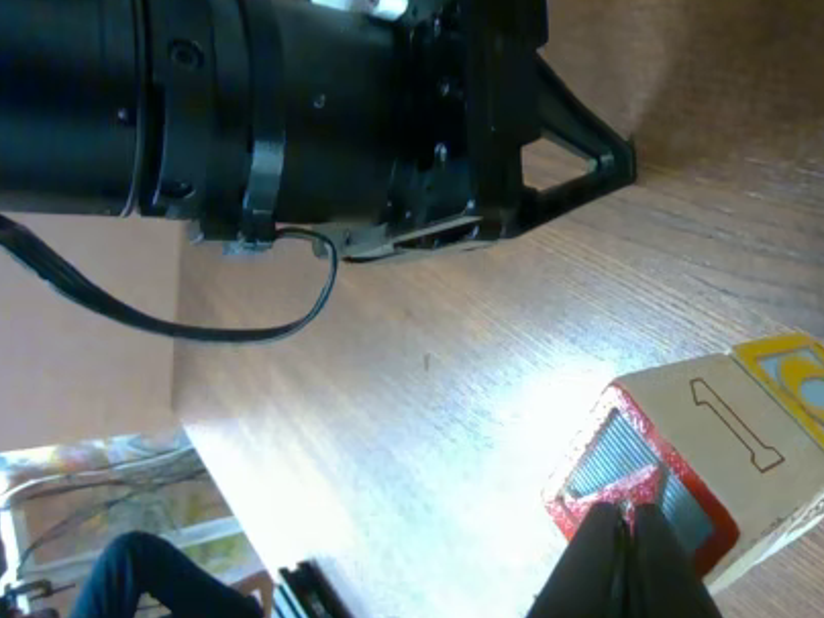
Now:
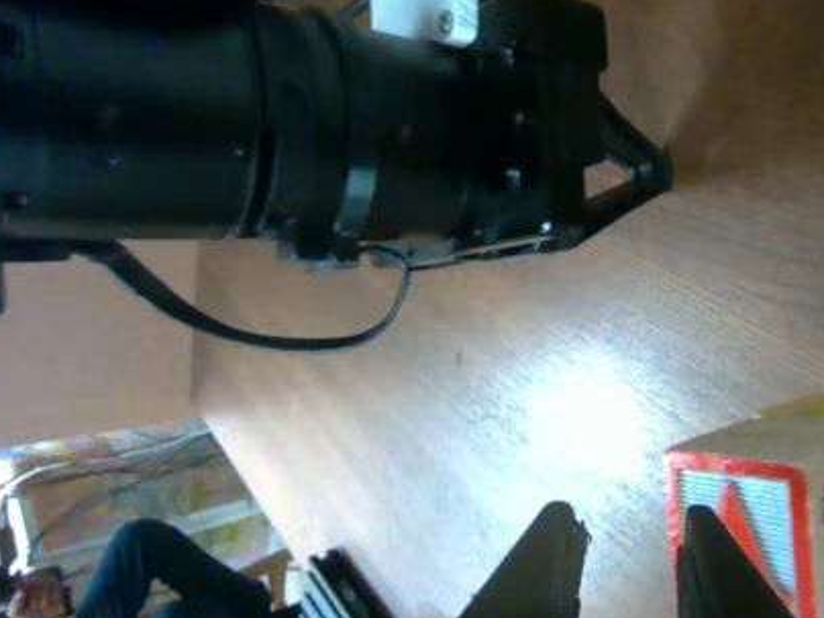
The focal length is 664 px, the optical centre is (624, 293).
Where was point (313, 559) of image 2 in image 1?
[282, 572]
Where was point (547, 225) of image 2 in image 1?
[472, 203]
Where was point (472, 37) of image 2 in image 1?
[403, 8]
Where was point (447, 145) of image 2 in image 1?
[371, 119]
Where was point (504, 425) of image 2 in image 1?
[470, 430]
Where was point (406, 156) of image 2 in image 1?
[323, 128]
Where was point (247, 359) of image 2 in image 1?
[226, 368]
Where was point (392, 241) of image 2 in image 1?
[319, 225]
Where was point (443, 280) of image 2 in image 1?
[410, 280]
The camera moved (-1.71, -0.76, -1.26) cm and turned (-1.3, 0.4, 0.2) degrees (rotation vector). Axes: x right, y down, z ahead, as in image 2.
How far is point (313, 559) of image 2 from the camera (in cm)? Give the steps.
Match in image 1: (282, 572)
Lens distortion: small
Corrected for the turn = (282, 572) rotated by (1.3, -0.4, -0.2) degrees = (280, 557)
Disparity in x = 280 - 313 = -33 px
Pixels from centre = 280 - 624 = -344 px
Depth = (focal length * move right - pixels from centre * move ahead) / disparity = (664 * (-1.71) - (-344) * (-1.26)) / (-33) = (-1135.44 - 433.44) / (-33) = -1568.88 / (-33) = 47.5 cm
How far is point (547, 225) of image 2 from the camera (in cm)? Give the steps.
Match in image 1: (472, 203)
Lens distortion: small
Corrected for the turn = (472, 203) rotated by (1.3, -0.4, -0.2) degrees = (466, 188)
Disparity in x = 466 - 547 = -81 px
Pixels from centre = 466 - 624 = -158 px
Depth = (focal length * move right - pixels from centre * move ahead) / disparity = (664 * (-1.71) - (-158) * (-1.26)) / (-81) = (-1135.44 - 199.08) / (-81) = -1334.52 / (-81) = 16.5 cm
